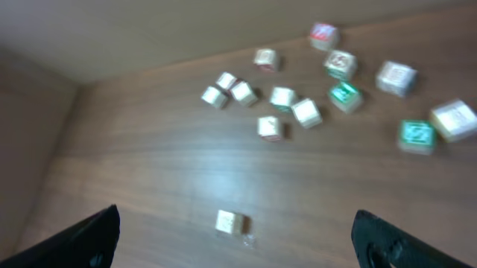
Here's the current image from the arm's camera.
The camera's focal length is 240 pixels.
Direction to move the gripper sideways, away from the baseball-printed cube located at (x=416, y=131): left.
The translation of the baseball cube located at (x=345, y=94) that puts it where the baseball-printed cube located at (x=416, y=131) is, in camera coordinates, is 61 mm to the right, 56 mm down and 61 mm back.
